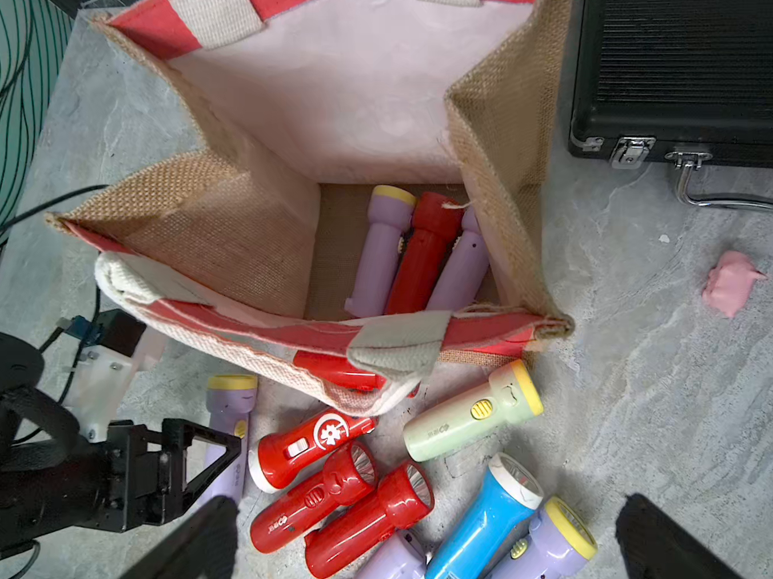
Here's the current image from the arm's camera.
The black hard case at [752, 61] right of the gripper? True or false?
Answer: True
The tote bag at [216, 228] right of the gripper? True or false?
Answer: False
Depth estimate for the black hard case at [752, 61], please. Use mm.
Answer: 306
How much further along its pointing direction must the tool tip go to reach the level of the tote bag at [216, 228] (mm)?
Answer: 178
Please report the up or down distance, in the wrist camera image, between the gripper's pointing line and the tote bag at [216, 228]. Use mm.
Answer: up 15
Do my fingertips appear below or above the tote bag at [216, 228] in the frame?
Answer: Below
